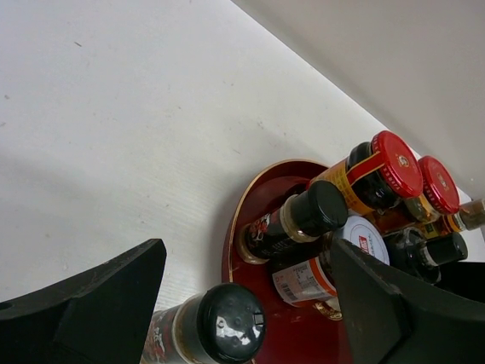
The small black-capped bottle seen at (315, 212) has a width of 3cm.
